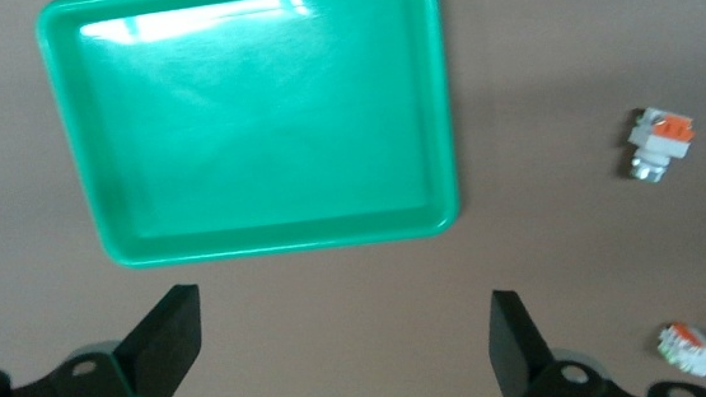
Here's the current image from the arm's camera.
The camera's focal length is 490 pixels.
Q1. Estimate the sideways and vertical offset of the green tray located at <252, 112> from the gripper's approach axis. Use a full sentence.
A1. The in-plane displacement from the gripper axis to the green tray located at <252, 112> amounts to 10 cm to the left and 5 cm up.

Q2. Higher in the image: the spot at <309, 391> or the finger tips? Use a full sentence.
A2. The finger tips are higher in the image.

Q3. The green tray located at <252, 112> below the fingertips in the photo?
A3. No.

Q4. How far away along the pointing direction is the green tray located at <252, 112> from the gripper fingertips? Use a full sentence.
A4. The forward distance from the fingertips along the gripper's pointing direction to the green tray located at <252, 112> is 29 cm.

